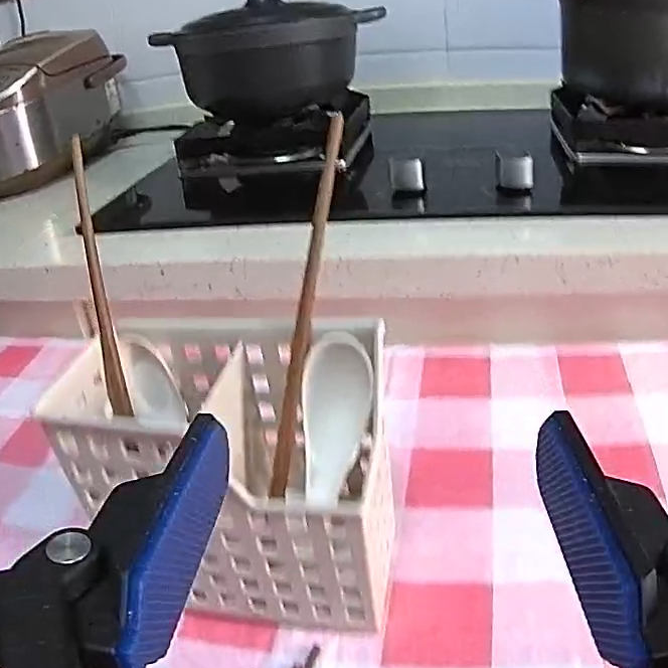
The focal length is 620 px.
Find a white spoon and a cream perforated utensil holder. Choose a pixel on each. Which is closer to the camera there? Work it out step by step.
White spoon: at (339, 415), depth: about 29.1 cm
Cream perforated utensil holder: at (279, 546), depth: about 25.4 cm
Comparison: 25.4 < 29.1
Answer: cream perforated utensil holder
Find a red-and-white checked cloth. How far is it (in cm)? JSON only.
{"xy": [480, 617], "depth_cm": 28.9}
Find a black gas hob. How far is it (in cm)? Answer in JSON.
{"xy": [480, 184], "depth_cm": 60.8}
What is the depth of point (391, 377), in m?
0.497
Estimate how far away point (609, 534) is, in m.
0.079
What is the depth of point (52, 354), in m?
0.567
